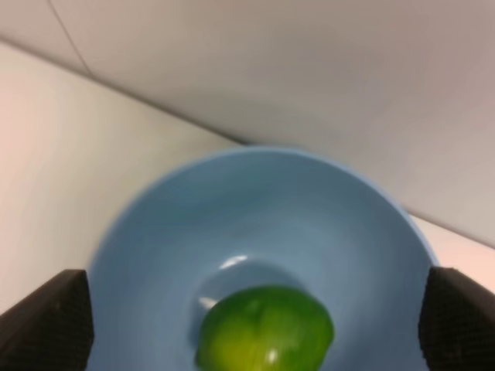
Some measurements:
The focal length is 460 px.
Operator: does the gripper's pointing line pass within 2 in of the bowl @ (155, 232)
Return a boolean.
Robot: false
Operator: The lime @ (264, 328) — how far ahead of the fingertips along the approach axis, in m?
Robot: About 0.101 m, forward only.
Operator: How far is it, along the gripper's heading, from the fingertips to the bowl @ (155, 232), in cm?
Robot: 16.6 cm.
